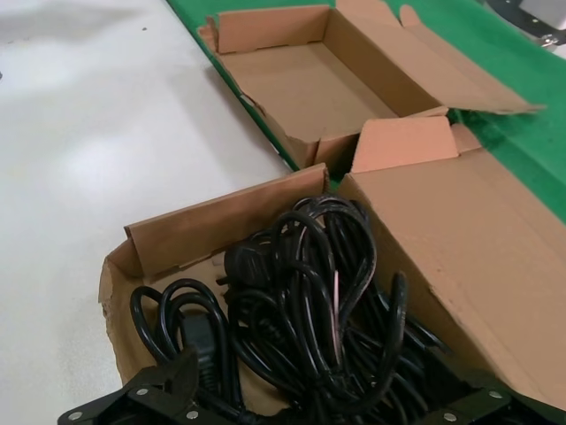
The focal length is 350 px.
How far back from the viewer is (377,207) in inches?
11.89

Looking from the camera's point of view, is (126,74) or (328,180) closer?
(328,180)

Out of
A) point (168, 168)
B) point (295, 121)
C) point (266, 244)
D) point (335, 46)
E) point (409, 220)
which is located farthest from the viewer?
point (335, 46)

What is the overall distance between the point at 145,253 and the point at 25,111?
0.256 metres

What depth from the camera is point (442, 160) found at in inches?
15.51

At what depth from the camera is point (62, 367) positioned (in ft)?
0.796

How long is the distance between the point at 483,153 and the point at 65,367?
478 mm

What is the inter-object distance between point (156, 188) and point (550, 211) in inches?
16.84

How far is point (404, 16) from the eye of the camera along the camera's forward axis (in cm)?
60.9

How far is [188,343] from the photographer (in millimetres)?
240

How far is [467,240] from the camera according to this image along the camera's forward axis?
1.059 ft

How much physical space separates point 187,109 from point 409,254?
29.5cm

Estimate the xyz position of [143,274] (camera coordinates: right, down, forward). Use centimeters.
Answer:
(-11.1, 4.7, 27.2)

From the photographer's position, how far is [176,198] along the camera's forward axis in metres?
0.335

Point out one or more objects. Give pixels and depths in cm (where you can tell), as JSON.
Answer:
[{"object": "cords", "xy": [310, 301]}, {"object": "plug", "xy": [243, 260], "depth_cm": 25.3}, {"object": "empty box", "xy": [301, 84], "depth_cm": 45.5}]

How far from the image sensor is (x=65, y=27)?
47.1 cm

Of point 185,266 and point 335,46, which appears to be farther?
point 335,46

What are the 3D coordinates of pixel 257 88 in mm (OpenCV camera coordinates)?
(-34, -158, 435)
